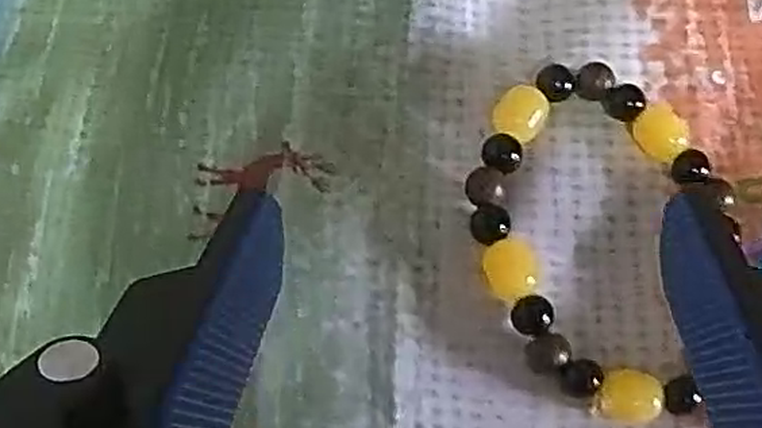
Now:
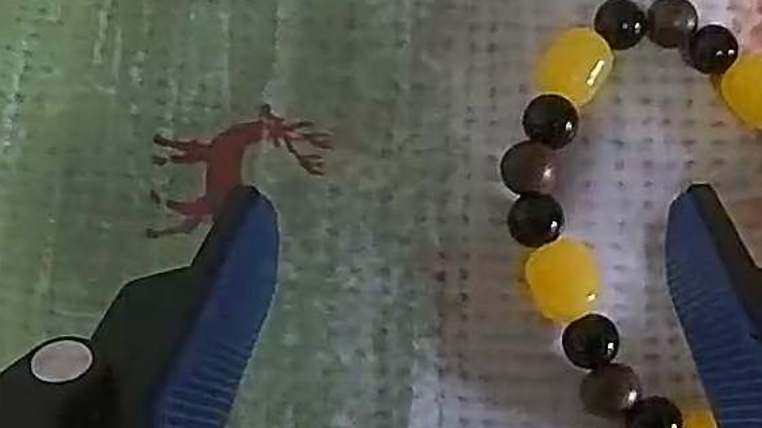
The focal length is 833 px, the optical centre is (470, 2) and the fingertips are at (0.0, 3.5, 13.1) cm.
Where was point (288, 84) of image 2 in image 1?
[302, 126]
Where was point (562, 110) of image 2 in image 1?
[510, 145]
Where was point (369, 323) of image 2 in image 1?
[363, 301]
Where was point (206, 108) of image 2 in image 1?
[238, 143]
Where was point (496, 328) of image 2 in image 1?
[460, 308]
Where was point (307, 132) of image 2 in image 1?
[317, 162]
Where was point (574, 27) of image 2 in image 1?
[520, 85]
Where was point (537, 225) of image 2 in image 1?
[490, 229]
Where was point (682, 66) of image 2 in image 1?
[603, 115]
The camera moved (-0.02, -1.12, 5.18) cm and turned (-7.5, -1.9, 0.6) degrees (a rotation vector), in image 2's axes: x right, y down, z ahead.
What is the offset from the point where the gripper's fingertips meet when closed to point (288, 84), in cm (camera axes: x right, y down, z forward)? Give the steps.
In image 1: (302, 126)
Lens distortion: small
Corrected for the turn = (302, 126) rotated by (7.5, 1.9, -0.6) degrees = (333, 17)
Disparity in y = 17 - 84 = -67 px
Pixels from centre = 17 - 2 = 15 px
Depth = (focal length * move down - pixels from centre * move ahead) / disparity = (833 * (-1.12) - 15 * 5.18) / (-67) = (-932.96 - 77.7) / (-67) = -1010.66 / (-67) = 15.1 cm
Right of the camera = (x - centre x) * depth / focal length = (288 - 470) * 15.1 / 833 = -3.3 cm
Down from the camera = (y - centre y) * depth / focal length = (84 - 2) * 15.1 / 833 = 1.5 cm
From the fingertips = (right, down, depth) - fingertips = (-3.3, 1.5, 15.1) - (0.0, 3.5, 13.1) = (-3.3, -2.0, 2.0) cm
Would closing now pinch that exact spot? no
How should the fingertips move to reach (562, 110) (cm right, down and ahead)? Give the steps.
In image 1: (510, 145)
Lens distortion: small
Corrected for the turn = (510, 145) rotated by (7.5, 1.9, -0.6) degrees = (538, 34)
Disparity in y = 34 - 110 = -76 px
Pixels from centre = 34 - 2 = 32 px
Depth = (focal length * move down - pixels from centre * move ahead) / disparity = (833 * (-1.12) - 32 * 5.18) / (-76) = (-932.96 - 165.76) / (-76) = -1098.72 / (-76) = 14.5 cm
Right of the camera = (x - centre x) * depth / focal length = (562 - 470) * 14.5 / 833 = 1.6 cm
Down from the camera = (y - centre y) * depth / focal length = (110 - 2) * 14.5 / 833 = 1.9 cm
From the fingertips = (right, down, depth) - fingertips = (1.6, 1.9, 14.5) - (0.0, 3.5, 13.1) = (1.6, -1.6, 1.4) cm
Would closing now pinch that exact spot? no
